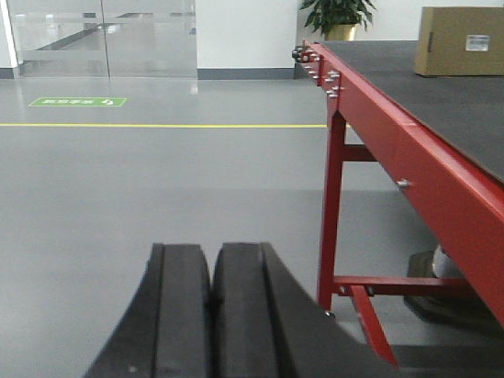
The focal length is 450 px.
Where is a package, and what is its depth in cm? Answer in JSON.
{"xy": [458, 40], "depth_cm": 100.1}
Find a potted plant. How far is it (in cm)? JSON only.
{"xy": [337, 0], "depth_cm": 389.9}
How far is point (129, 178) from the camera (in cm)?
230.8
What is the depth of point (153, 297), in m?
0.098
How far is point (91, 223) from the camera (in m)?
1.904
